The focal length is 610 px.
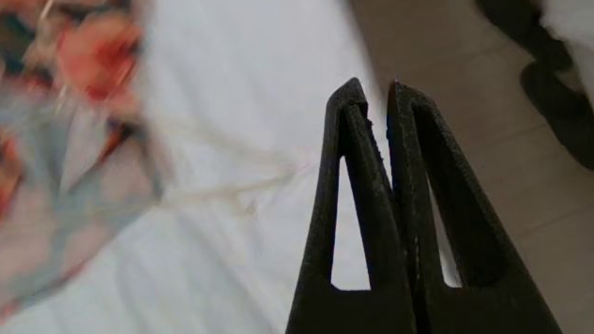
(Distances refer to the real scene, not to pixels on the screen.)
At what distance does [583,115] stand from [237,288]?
3.104 feet

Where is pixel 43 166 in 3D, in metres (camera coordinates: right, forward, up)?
(-0.239, 0.593, 0.002)

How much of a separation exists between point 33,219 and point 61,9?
0.665 ft

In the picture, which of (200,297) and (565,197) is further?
(565,197)

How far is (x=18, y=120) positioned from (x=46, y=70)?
53 millimetres

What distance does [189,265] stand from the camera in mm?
612

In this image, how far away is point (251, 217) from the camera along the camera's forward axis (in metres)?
0.619

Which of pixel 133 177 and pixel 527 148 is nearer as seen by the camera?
pixel 133 177

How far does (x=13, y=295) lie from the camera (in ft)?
1.966

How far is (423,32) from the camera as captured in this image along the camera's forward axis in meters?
1.268

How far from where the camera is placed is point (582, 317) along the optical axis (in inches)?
49.46

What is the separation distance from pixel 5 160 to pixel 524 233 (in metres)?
1.015

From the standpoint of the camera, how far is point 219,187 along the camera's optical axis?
622 mm

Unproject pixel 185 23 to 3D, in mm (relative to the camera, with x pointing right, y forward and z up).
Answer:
(-118, 643, 152)

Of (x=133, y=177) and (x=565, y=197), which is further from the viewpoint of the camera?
(x=565, y=197)

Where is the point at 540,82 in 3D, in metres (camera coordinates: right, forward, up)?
(0.522, 1.263, 0.183)

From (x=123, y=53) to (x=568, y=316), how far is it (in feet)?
3.502

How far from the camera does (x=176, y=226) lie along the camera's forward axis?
615 mm

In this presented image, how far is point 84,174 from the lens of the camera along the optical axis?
1.983ft

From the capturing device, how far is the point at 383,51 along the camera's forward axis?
4.136ft
